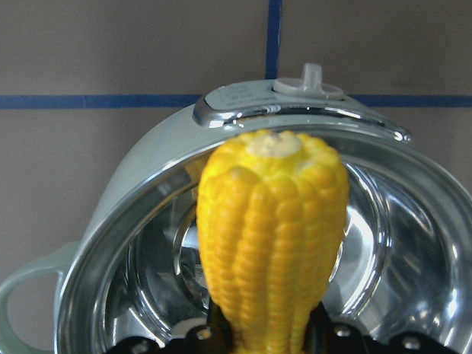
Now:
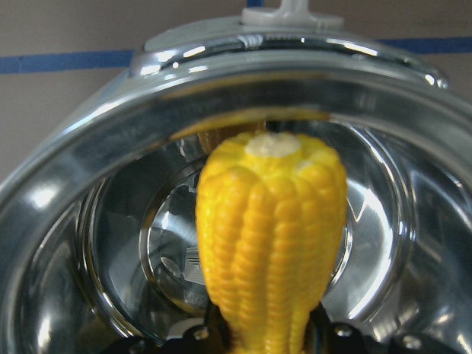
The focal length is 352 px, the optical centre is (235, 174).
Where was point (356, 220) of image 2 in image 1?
[345, 234]
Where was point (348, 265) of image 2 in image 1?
[338, 271]
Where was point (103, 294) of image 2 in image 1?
[141, 291]
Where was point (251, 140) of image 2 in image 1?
moved
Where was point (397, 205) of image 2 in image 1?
[377, 223]
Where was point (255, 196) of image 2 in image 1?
moved
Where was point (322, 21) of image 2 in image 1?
[329, 94]
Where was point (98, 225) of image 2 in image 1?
[144, 232]
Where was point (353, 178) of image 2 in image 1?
hidden
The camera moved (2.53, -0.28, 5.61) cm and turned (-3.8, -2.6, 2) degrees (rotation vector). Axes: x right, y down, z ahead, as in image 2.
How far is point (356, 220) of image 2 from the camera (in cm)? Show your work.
Same point in image 1: (345, 234)
Lens distortion: small
Corrected for the turn = (345, 234) rotated by (3.8, 2.6, -2) degrees = (363, 207)
Shift in y = 207 - 220 = -13 px
Pixels from centre = 207 - 174 = 33 px
Depth = (focal length * move down - pixels from centre * move ahead) / shift = (352 * (-0.28) - 33 * 5.61) / (-13) = (-98.56 - 185.13) / (-13) = -283.69 / (-13) = 21.8 cm
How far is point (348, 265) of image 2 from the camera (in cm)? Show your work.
Same point in image 1: (338, 271)
Lens distortion: small
Corrected for the turn = (338, 271) rotated by (3.8, 2.6, -2) degrees = (357, 244)
Shift in y = 244 - 265 = -21 px
Pixels from centre = 244 - 174 = 70 px
Depth = (focal length * move down - pixels from centre * move ahead) / shift = (352 * (-0.28) - 70 * 5.61) / (-21) = (-98.56 - 392.7) / (-21) = -491.26 / (-21) = 23.4 cm
